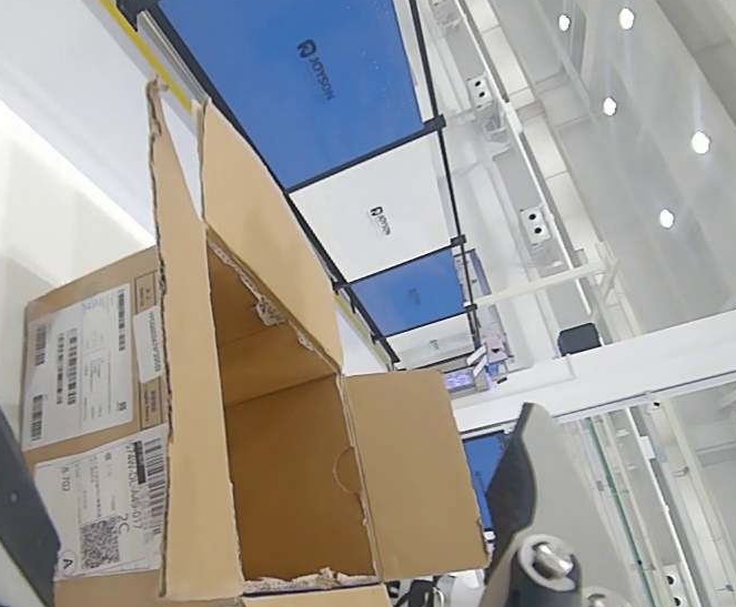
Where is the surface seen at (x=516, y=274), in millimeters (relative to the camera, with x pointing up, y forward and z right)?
(306, 6756, 1688)

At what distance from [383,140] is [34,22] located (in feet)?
6.458

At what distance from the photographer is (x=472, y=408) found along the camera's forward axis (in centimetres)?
616.1

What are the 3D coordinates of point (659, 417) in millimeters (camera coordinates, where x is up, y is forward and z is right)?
(-1366, 6798, 3386)

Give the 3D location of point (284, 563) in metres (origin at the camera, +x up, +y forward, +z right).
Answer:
(-0.282, 0.541, -0.085)

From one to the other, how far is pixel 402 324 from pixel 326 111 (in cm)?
249.4

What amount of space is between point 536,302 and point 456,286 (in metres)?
2.466

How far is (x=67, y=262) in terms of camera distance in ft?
1.414

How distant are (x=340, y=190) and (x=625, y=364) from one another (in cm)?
359.2

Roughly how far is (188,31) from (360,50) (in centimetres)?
80.2

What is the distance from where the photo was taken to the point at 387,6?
255.4 cm

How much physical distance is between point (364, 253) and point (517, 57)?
4521 millimetres

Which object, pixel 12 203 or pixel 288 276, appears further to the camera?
pixel 288 276

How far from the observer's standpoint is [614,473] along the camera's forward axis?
6.840m

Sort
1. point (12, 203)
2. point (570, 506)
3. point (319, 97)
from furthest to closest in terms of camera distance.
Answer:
point (319, 97) > point (12, 203) > point (570, 506)

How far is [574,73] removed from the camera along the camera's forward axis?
7229 millimetres

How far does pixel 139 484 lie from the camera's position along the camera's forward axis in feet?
0.907

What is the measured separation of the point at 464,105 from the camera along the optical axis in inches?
265.13

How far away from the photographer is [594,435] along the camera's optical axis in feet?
23.188

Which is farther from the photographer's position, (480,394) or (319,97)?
(480,394)

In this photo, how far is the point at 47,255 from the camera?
16.11 inches

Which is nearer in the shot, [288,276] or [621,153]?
[288,276]

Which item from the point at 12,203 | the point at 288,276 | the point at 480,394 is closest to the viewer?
the point at 12,203
